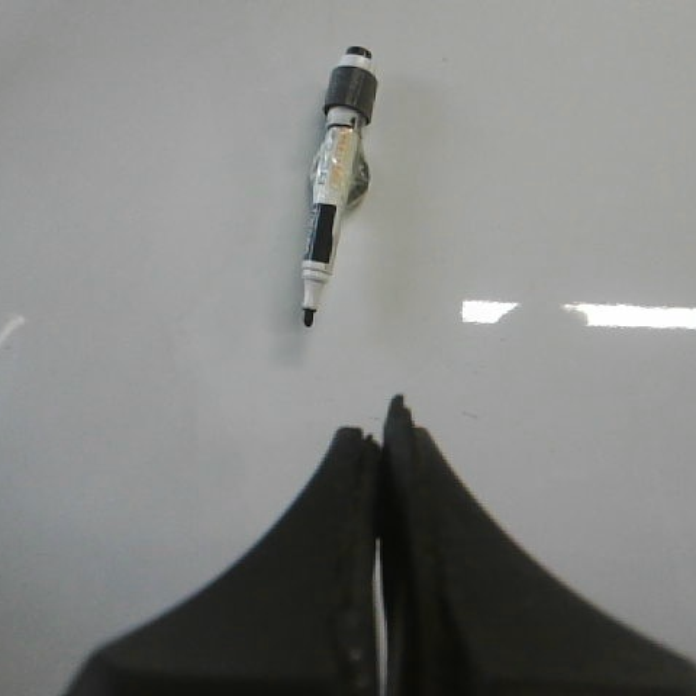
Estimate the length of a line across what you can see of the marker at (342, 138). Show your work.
True size: about 11.2 cm
Edge pixels: (330, 275), (351, 47)
Apparent size = sqrt((351 - 330)^2 + (275 - 47)^2) = 229 px
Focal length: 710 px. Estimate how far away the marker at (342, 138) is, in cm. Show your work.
Depth = focal length * true size / apparent size = 710 * 11.2 / 229 = 34.7 cm
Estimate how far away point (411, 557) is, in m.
0.086
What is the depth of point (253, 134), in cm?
37.4
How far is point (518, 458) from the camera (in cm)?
35.0
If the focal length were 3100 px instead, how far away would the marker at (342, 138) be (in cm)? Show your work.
Depth = focal length * true size / apparent size = 3100 * 11.2 / 229 = 151.6 cm
